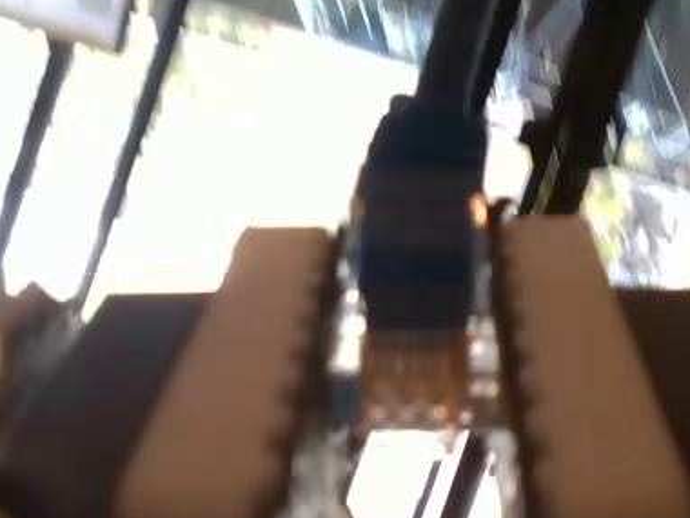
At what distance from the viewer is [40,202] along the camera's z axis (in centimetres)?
299.5

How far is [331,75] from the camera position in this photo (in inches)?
115.46

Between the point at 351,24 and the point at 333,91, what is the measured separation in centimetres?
22.2

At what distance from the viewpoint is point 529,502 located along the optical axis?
75mm

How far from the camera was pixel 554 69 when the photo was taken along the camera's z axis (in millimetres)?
2694

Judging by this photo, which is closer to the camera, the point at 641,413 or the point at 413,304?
the point at 641,413

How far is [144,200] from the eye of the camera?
302.1cm

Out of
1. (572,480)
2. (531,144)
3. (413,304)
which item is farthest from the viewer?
(531,144)

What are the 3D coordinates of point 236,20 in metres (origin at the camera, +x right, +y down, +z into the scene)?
(-0.272, -0.602, 2.828)

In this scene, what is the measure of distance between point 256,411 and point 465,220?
0.126ft

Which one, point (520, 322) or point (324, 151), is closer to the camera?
point (520, 322)

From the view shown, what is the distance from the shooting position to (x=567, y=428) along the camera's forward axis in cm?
8.0

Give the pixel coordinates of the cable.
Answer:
[420,197]

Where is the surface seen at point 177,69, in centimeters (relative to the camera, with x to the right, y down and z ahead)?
(-43.8, -49.5, 294.1)

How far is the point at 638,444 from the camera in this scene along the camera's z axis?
0.078 meters

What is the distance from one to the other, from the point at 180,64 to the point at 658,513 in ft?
9.679

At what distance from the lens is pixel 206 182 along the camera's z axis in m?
3.007

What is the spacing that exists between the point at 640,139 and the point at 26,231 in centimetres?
170.9
